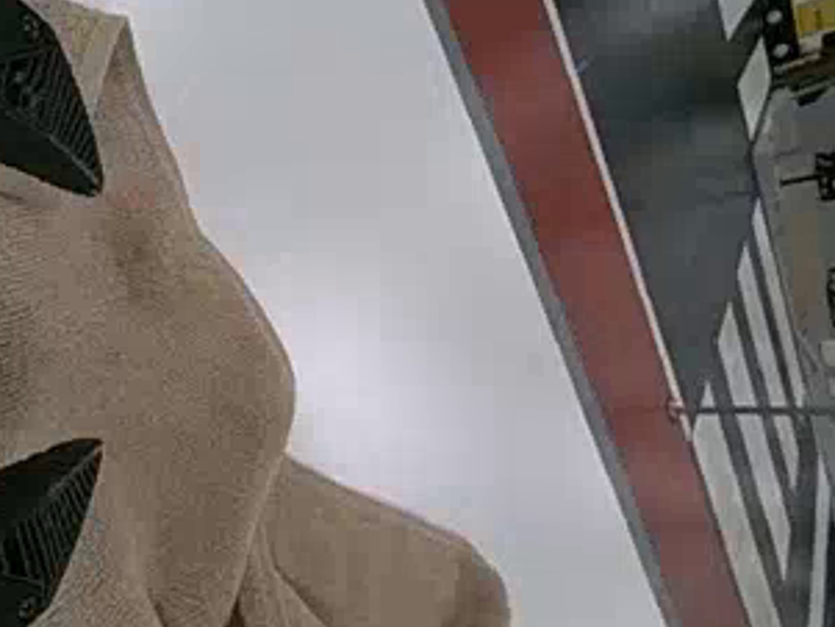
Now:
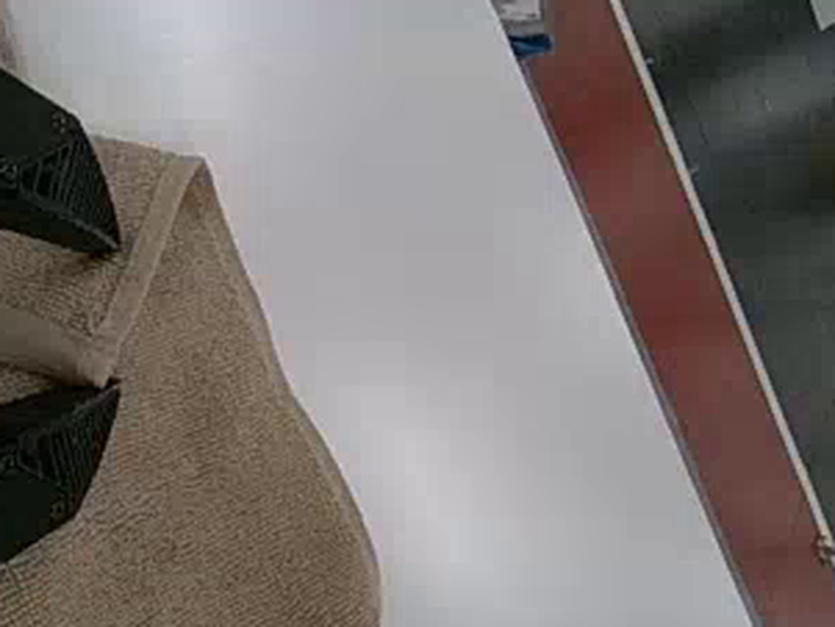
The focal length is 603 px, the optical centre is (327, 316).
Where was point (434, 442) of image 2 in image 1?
[325, 268]
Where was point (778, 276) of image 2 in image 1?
[651, 171]
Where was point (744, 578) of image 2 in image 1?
[611, 437]
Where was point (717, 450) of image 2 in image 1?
[592, 330]
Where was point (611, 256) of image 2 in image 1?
[504, 151]
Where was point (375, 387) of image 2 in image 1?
[273, 218]
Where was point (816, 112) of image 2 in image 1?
[694, 13]
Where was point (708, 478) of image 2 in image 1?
[584, 354]
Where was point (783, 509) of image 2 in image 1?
[645, 378]
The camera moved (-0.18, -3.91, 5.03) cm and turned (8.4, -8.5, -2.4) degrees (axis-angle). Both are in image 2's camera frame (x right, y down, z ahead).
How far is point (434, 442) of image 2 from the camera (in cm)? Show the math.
In image 1: (325, 268)
Lens distortion: small
Corrected for the turn = (325, 268) rotated by (-8.4, 8.5, 2.4) degrees = (415, 359)
Disparity in y = 359 - 442 = -83 px
Pixels from centre = 359 - 316 = 43 px
Depth = (focal length × move down - pixels from centre × move ahead) / disparity = (603 × (-3.91) - 43 × 5.03) / (-83) = (-2357.73 - 216.29) / (-83) = -2574.02 / (-83) = 31.0 cm
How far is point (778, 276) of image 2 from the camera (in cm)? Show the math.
In image 1: (651, 171)
Lens distortion: small
Corrected for the turn = (651, 171) rotated by (-8.4, 8.5, 2.4) degrees = (772, 269)
Disparity in y = 269 - 276 = -7 px, too small to triangulate
Depth by eye ≈ 313.1 cm
